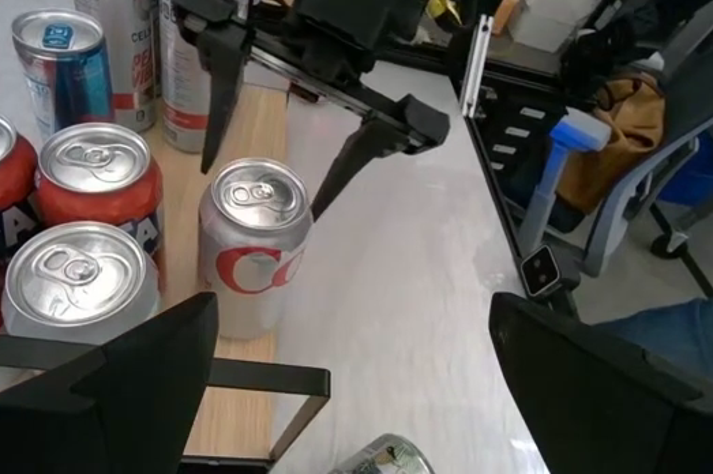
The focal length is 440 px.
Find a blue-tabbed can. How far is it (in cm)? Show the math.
Position in the image: (59, 44)
Edges: (26, 78), (106, 56)
Apparent size = √((106 - 26)² + (78 - 56)²) = 83 px
True size ≈ 5.0 cm
Depth = focal length × true size / apparent size = 440 × 5.0 / 83 = 26.5 cm
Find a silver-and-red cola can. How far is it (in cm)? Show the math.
Position in the image: (254, 215)
Edges: (199, 248), (304, 248)
Apparent size = 304 - 199 = 105 px
True size ≈ 6.0 cm
Depth = focal length × true size / apparent size = 440 × 6.0 / 105 = 25.1 cm
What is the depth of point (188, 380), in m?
0.088
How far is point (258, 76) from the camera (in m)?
0.606
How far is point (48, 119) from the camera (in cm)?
29.5
